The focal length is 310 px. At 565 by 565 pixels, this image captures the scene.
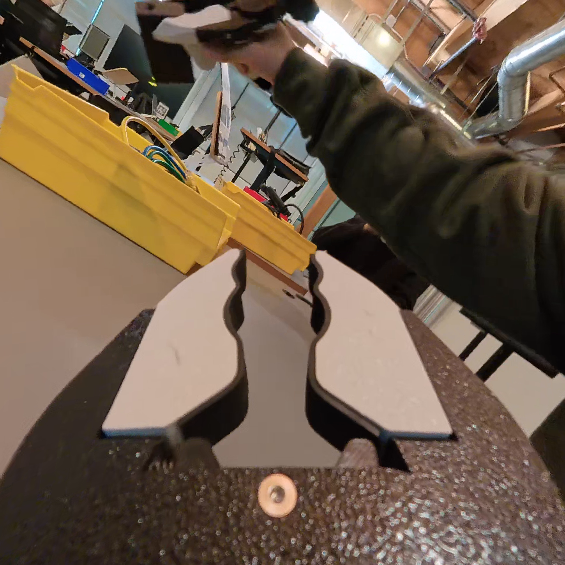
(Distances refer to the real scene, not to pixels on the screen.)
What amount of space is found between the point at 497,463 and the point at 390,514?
0.082ft

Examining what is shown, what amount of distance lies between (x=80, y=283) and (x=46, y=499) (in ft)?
0.838

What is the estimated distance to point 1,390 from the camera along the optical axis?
15.5 cm

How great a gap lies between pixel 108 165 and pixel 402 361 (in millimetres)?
413

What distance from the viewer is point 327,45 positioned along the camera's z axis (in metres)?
4.359

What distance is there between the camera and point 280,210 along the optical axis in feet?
3.850

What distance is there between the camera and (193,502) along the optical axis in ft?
0.159

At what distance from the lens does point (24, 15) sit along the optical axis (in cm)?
309.7

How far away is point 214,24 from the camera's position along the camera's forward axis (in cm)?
33.6

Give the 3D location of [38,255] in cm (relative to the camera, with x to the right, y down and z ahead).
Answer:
(-20.6, -2.3, 26.3)

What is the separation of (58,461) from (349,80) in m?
0.433

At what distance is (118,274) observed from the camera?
31.6 centimetres

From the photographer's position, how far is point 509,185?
34.4 centimetres

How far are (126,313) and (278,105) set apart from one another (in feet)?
1.091

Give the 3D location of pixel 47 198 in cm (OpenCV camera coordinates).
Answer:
(-27.5, -9.9, 36.4)

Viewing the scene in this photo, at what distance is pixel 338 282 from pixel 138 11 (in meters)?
0.420

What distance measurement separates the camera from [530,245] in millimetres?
335

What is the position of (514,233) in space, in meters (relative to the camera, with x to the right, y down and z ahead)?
(0.252, -0.053, 0.343)
